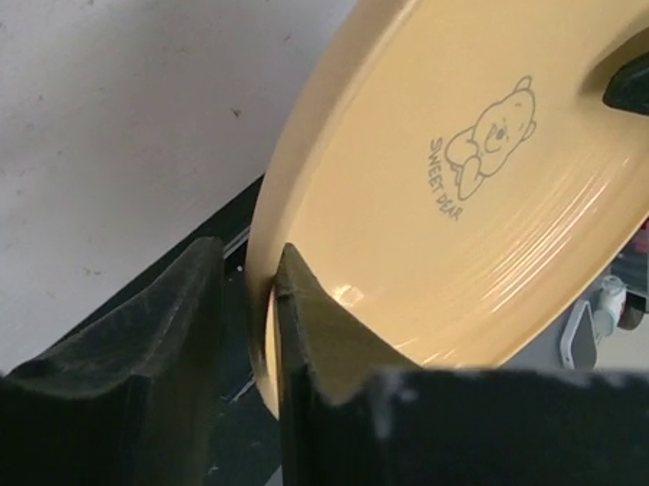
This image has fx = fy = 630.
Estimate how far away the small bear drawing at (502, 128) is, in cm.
20.0
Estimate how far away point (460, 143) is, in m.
0.181
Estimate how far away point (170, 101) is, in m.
0.271
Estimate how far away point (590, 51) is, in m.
0.191
